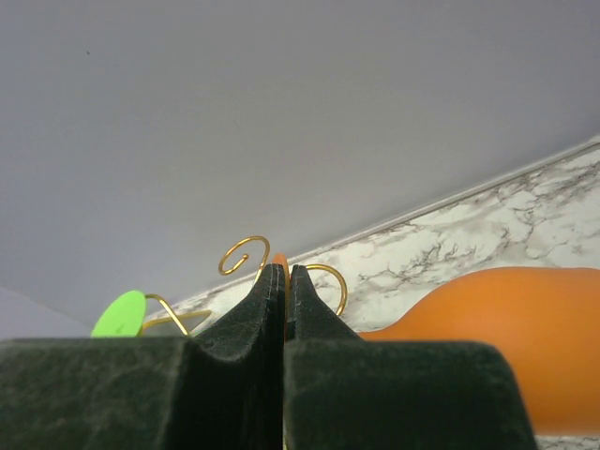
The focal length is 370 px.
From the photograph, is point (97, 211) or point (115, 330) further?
point (97, 211)

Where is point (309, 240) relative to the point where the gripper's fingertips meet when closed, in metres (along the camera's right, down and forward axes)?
(0.020, 0.006, 0.596)

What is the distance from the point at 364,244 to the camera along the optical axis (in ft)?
2.299

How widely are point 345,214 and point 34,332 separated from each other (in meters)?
0.726

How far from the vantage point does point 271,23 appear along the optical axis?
1.431 ft

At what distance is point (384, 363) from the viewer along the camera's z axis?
31 mm

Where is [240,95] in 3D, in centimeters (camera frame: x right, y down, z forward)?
(-8.5, -18.1, 49.9)

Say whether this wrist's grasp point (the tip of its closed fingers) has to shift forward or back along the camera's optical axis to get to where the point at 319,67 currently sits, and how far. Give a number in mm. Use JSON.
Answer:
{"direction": "forward", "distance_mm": 333}

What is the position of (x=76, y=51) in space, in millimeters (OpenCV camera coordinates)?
(-273, -213, 437)

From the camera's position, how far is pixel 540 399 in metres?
0.139

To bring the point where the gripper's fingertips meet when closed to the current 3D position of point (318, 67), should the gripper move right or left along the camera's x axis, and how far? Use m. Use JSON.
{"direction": "right", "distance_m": 0.026}

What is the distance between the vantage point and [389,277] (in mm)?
630

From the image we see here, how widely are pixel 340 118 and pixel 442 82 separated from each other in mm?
151

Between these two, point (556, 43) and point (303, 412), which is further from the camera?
point (556, 43)

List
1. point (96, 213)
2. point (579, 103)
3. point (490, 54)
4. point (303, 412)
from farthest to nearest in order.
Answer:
point (96, 213) > point (579, 103) > point (490, 54) > point (303, 412)

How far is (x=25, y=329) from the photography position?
785 mm

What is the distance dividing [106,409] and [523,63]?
0.624 m

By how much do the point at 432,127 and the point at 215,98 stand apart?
32.9cm

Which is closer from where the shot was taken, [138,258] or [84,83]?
[84,83]

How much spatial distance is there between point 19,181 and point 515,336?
27.45 inches

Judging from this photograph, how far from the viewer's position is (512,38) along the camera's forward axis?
0.479 meters

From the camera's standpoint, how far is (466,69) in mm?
505

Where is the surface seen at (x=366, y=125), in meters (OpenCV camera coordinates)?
(0.096, -0.155, 0.555)

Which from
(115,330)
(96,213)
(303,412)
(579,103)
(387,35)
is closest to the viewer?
(303,412)

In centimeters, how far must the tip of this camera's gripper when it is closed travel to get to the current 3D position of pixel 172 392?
11.6

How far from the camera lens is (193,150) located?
0.559 m

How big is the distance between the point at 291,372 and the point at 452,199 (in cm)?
69.2
